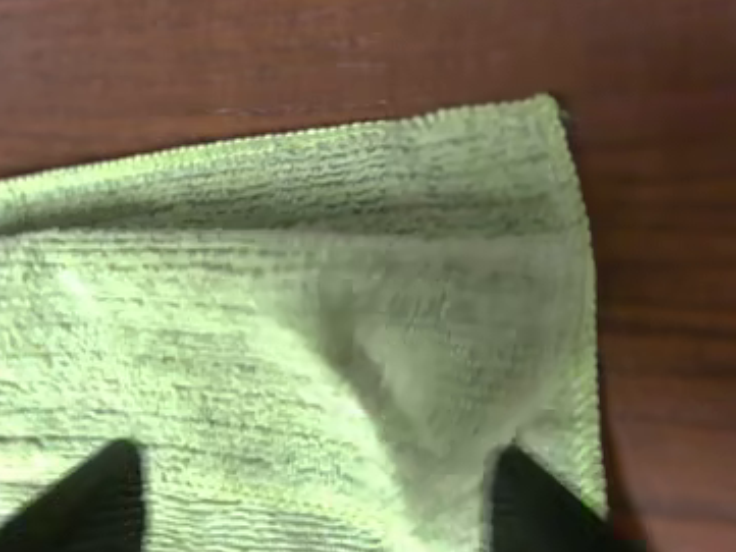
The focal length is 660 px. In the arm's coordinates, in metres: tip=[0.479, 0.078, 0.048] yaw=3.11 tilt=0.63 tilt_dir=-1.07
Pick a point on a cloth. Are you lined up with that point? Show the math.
Cloth: pixel (286, 306)
Going straight down, the gripper lands at: (371, 454)
Gap right in the image: about -0.015 m
Gap up in the image: about 0.028 m
Image right, in the arm's axes = (cos(yaw), sin(yaw)) = (cos(3.11), sin(3.11)) = (-1.000, 0.032)
Image up, in the arm's axes = (-sin(yaw), cos(yaw)) = (-0.032, -1.000)
Move = gap right * image right + gap up * image up = -0.015 * (-1.000, 0.032) + 0.028 * (-0.032, -1.000) = (0.014, -0.028) m
New position = tip + move = (0.479, 0.078) + (0.014, -0.028) = (0.493, 0.050) m
Distance to move = sqrt(0.014^2 + (-0.028)^2) = 0.031 m
Lined up (within 0.02 m)? 0.031 >= 0.02, so no
